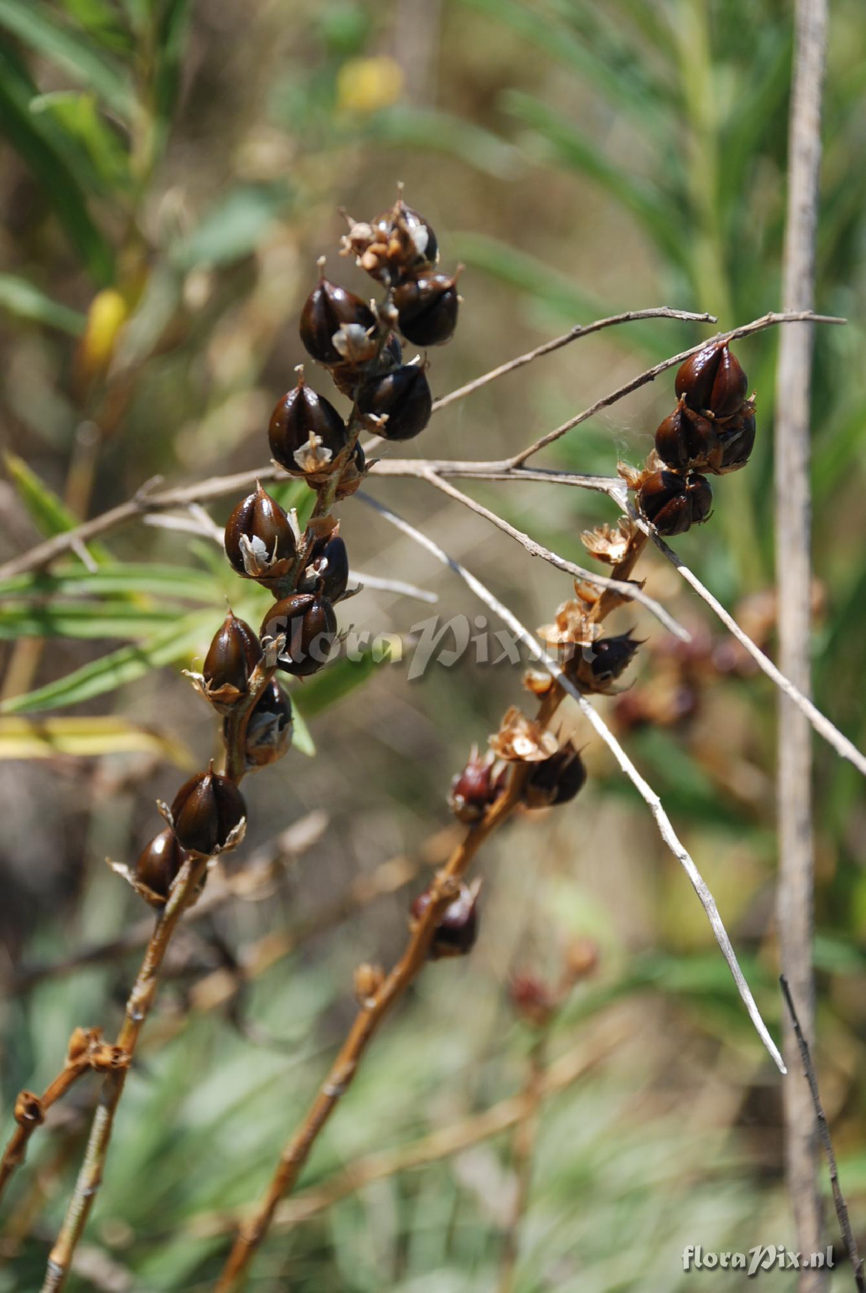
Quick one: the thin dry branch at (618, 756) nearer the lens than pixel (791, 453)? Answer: Yes.
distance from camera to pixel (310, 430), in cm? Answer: 11.0
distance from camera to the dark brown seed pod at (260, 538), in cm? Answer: 11.0
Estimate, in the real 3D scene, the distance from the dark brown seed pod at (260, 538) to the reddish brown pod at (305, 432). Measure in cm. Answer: 0.9
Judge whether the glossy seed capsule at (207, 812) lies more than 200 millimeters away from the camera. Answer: No.
